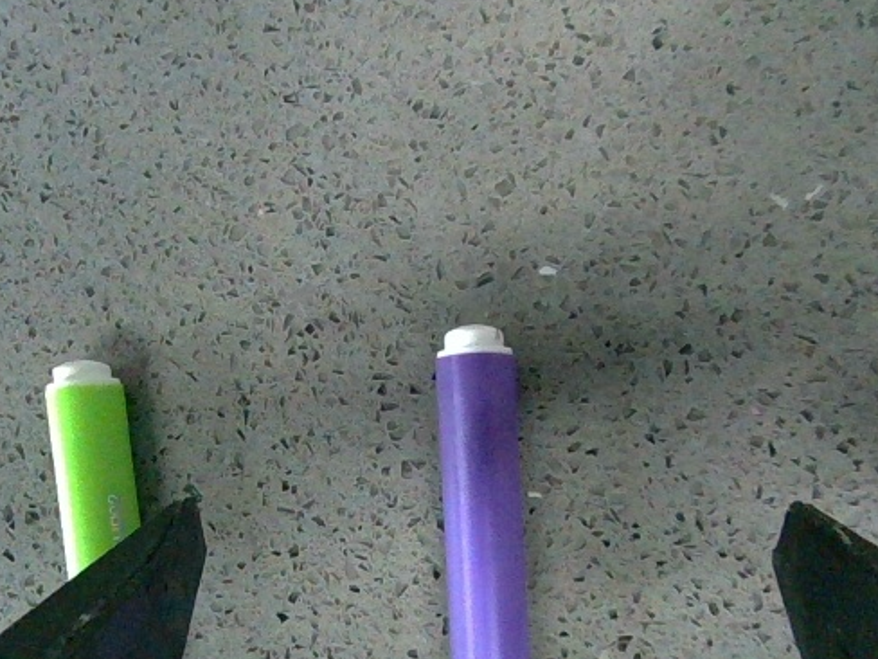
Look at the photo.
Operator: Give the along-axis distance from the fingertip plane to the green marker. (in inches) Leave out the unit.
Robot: 2.0
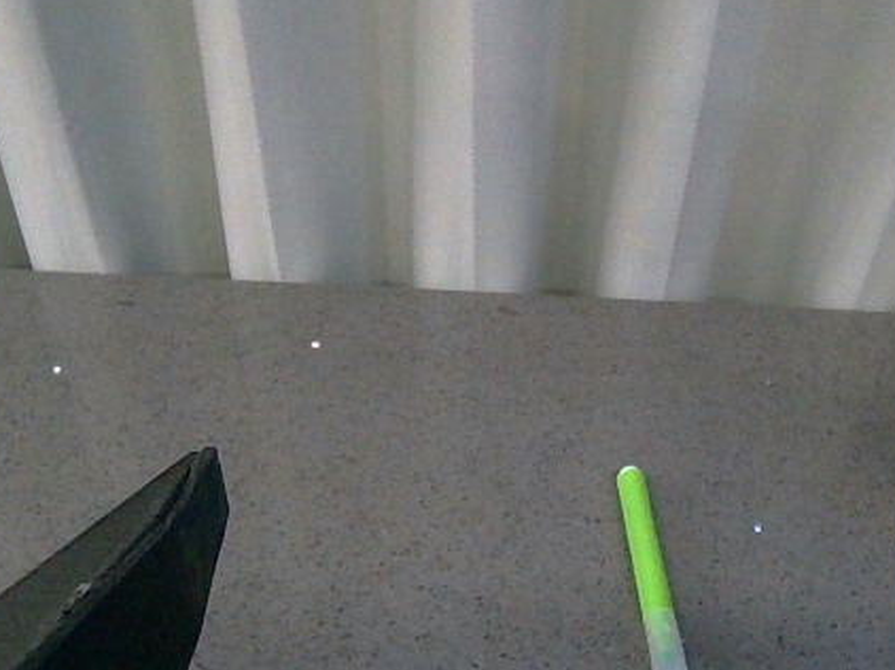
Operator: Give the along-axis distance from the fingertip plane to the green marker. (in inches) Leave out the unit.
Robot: 8.5
